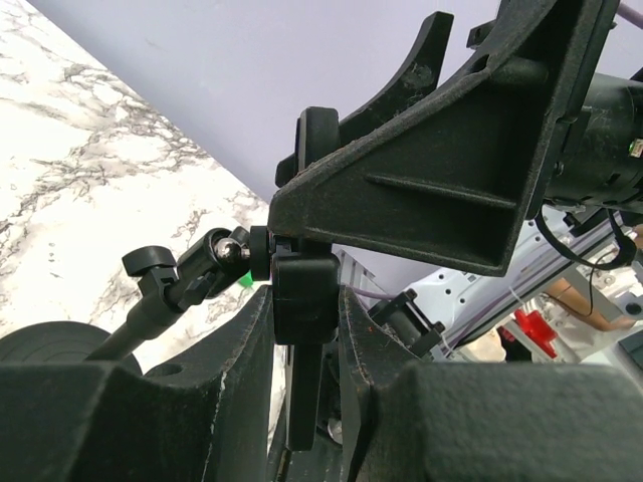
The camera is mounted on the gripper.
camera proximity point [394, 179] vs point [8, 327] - Point [394, 179].
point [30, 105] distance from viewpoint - 18.2 inches.
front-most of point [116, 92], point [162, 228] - Point [162, 228].
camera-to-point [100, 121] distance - 21.2 inches.
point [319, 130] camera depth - 5.4 inches.
